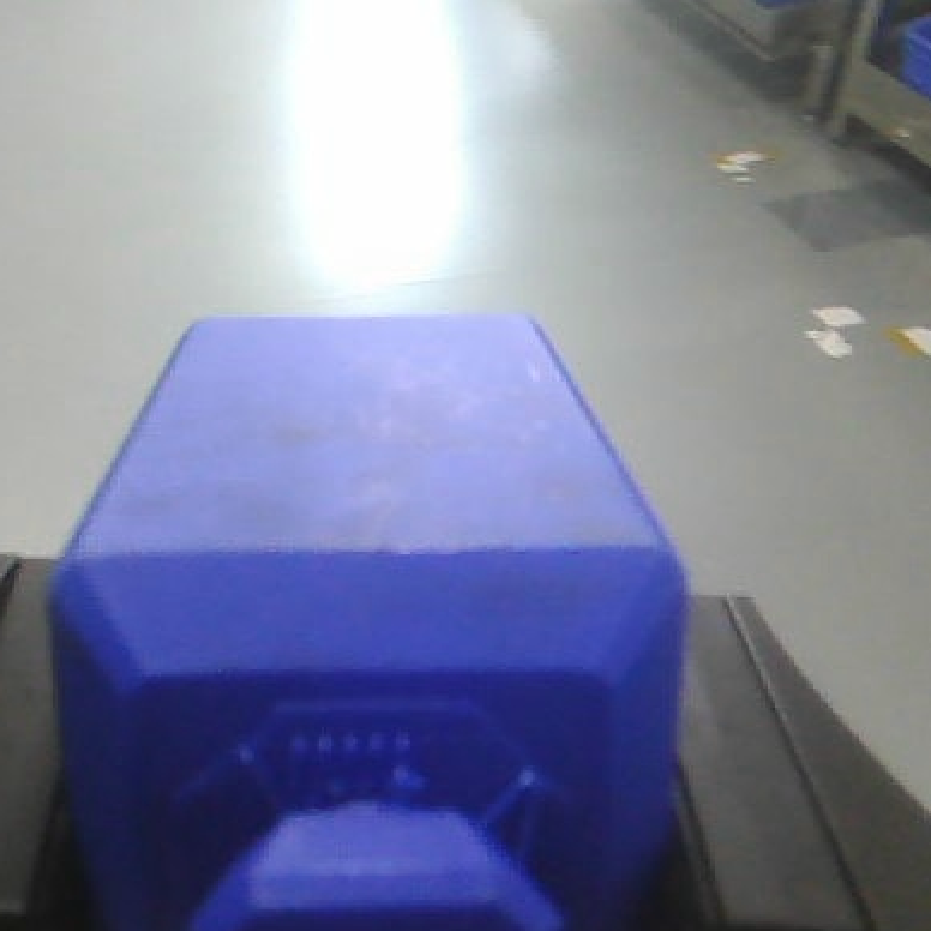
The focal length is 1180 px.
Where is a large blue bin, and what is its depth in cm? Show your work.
Location: (368, 596)
Edge pixels: (58, 675), (677, 675)
Span in pixels = 677 − 58 = 619 px
Actual span ≈ 4.5 cm
Distance from the camera = focal length × actual span / span in pixels = 1180 × 4.5 / 619 = 8.6 cm
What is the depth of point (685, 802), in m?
0.090
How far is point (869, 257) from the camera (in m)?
2.001
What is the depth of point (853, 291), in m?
1.932
